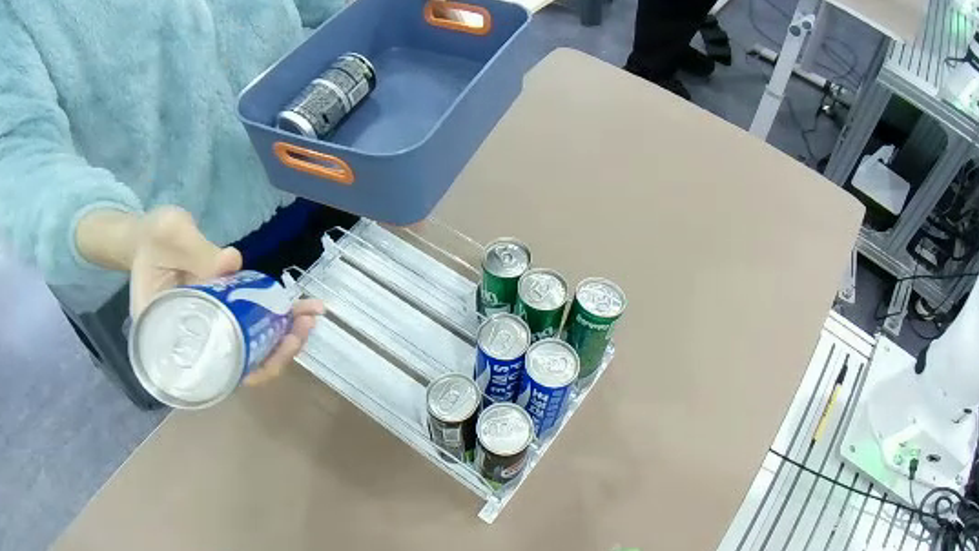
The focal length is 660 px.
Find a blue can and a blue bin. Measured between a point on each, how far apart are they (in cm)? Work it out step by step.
Blue can: at (553, 362), depth ≈ 60.1 cm
Blue bin: at (447, 61), depth ≈ 68.6 cm
Gap across the image ≈ 35.1 cm
Depth gap = 68.6 − 60.1 = 8.5 cm
Distance = √(gap across the image² + depth gap²) = √(35.1² + 8.5²) = 36.1 cm
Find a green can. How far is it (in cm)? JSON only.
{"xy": [600, 303], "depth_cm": 62.5}
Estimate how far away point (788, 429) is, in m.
0.841
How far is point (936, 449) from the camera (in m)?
0.736
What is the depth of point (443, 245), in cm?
84.5
